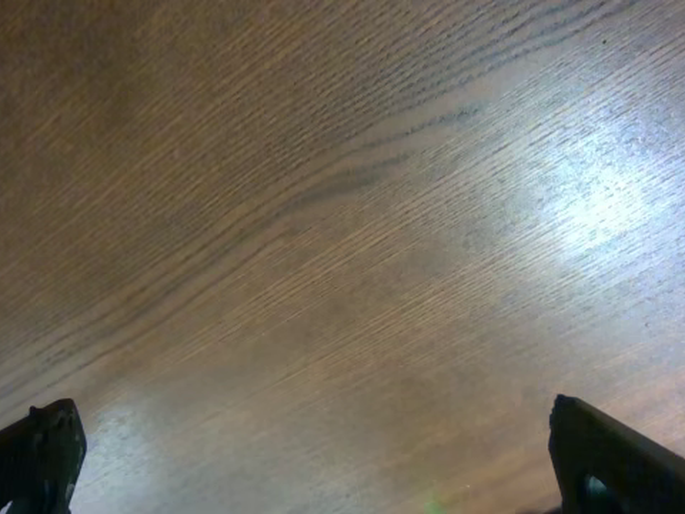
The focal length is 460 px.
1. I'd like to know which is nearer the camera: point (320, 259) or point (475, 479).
Point (320, 259)
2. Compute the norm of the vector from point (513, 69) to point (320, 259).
0.119m
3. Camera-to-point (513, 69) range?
0.197m
